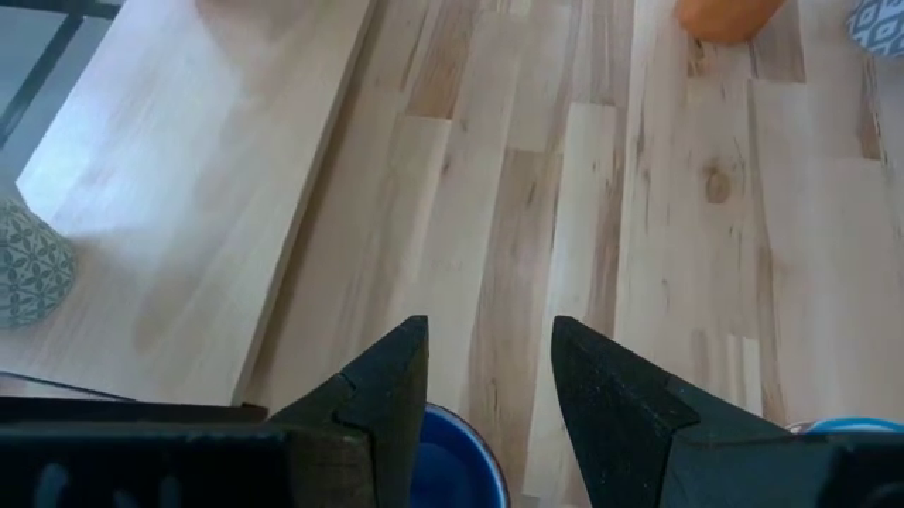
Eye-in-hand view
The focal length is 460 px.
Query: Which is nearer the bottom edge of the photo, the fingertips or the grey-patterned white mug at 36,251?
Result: the fingertips
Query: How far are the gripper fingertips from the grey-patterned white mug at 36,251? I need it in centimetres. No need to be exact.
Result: 27 cm
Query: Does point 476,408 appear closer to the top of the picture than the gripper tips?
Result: no
